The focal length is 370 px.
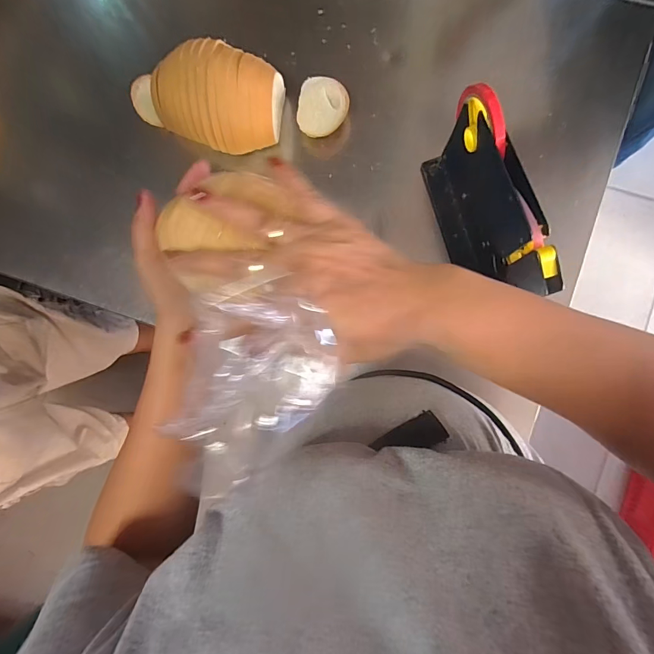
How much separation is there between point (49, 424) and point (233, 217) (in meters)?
0.672

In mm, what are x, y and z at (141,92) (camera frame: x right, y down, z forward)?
(-252, -319, 503)

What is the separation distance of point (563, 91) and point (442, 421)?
1.564ft

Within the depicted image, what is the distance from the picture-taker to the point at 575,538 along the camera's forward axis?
0.167 meters

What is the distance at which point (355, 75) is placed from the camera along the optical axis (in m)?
0.511

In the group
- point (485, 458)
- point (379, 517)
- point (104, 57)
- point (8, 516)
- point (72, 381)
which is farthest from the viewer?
point (8, 516)

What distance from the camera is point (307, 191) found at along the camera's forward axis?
0.798 feet

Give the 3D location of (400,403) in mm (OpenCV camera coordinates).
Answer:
(58, 61, 294)

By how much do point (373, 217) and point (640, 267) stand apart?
3.515 feet

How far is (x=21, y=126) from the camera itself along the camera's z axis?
2.850 ft

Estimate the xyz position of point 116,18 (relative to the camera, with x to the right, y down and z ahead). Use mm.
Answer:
(-582, -851, 1023)

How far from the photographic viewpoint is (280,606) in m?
0.164

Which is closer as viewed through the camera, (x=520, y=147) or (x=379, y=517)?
(x=379, y=517)

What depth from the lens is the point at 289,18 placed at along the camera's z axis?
519 millimetres

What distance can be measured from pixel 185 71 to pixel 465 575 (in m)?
0.550

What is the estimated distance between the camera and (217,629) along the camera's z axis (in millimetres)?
163

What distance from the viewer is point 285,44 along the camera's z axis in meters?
0.518

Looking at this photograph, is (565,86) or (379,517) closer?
(379,517)

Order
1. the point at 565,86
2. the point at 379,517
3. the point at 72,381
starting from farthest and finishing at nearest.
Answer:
the point at 72,381 → the point at 565,86 → the point at 379,517

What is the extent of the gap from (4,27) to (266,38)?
68.9 cm

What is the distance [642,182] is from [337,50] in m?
1.094

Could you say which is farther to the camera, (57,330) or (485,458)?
(57,330)

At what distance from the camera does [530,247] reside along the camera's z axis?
13.46 inches
